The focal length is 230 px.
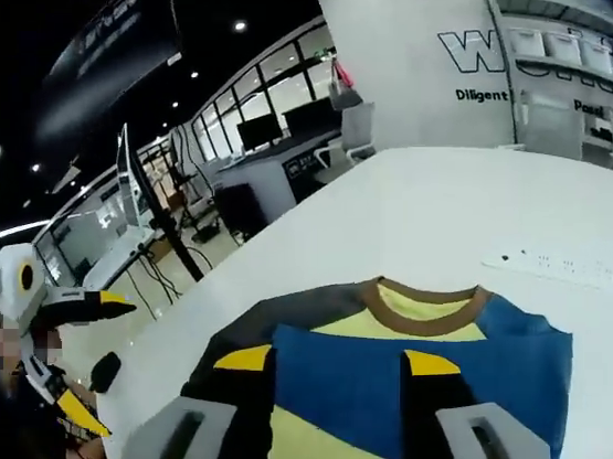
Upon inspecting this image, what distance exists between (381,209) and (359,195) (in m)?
0.103

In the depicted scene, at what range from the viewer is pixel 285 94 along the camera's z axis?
11.434 ft

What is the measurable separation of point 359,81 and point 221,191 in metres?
1.926

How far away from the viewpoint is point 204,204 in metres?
3.781

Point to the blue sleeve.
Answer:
[518, 377]

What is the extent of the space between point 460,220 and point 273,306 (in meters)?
0.312

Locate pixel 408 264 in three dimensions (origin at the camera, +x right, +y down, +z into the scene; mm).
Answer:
(132, 45, 281)

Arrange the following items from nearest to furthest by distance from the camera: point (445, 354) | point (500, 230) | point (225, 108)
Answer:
point (445, 354) → point (500, 230) → point (225, 108)

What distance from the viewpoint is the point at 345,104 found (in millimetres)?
2094

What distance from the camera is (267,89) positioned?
3631 mm

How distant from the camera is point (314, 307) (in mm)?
260

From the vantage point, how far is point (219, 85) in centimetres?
394.8

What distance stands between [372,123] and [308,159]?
680mm

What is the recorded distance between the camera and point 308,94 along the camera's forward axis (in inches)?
127.20

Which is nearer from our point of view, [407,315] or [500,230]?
[407,315]

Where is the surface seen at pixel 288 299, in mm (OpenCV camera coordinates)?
(-22, 85, 274)

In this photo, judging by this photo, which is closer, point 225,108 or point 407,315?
point 407,315

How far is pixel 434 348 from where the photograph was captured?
0.543 ft
